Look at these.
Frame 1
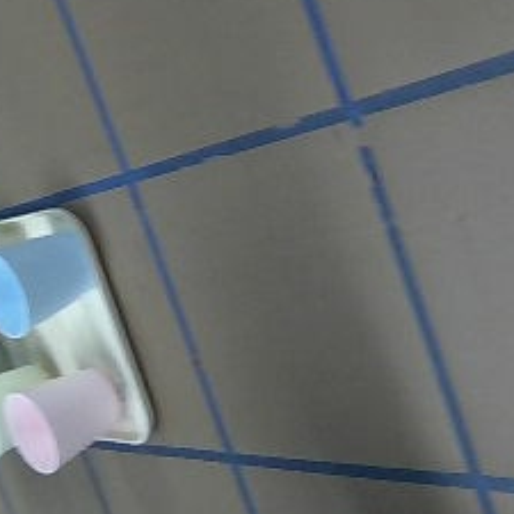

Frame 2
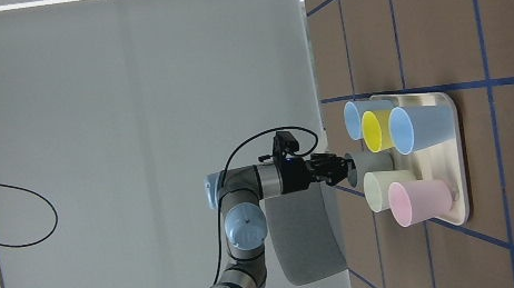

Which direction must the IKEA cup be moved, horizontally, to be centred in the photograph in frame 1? Right.
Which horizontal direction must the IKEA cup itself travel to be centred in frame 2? Left.
